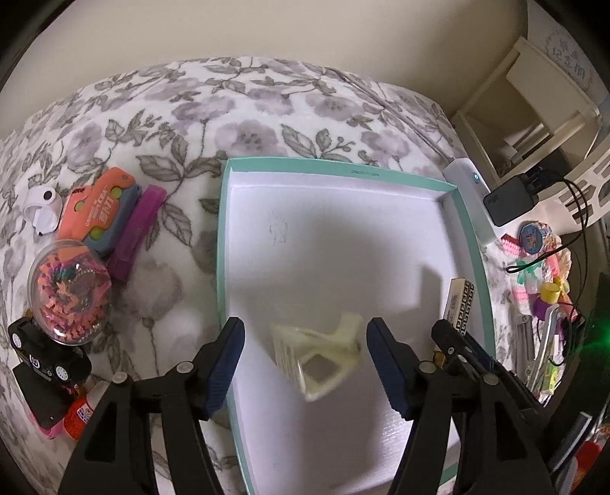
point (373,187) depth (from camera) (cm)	20.3
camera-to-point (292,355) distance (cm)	13.1
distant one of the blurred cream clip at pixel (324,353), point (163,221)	point (163,221)
